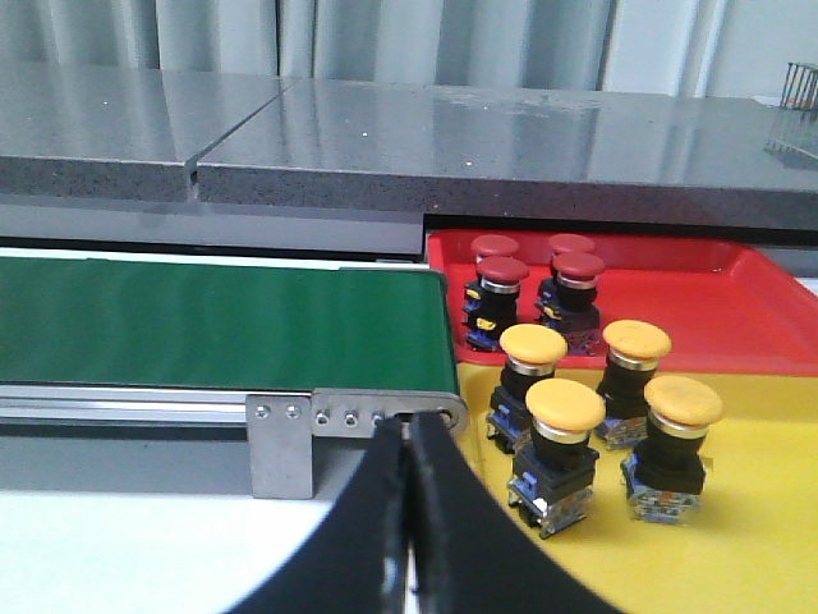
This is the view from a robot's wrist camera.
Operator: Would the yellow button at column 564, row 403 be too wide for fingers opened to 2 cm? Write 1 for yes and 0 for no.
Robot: 1
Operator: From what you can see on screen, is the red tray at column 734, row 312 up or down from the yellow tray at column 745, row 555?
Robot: up
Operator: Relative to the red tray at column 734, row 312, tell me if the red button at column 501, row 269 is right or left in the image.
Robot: left
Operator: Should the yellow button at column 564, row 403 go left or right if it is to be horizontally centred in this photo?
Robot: left
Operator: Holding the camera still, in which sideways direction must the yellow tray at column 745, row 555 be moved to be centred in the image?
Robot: left
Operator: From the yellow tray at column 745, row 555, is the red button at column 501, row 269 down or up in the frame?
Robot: up
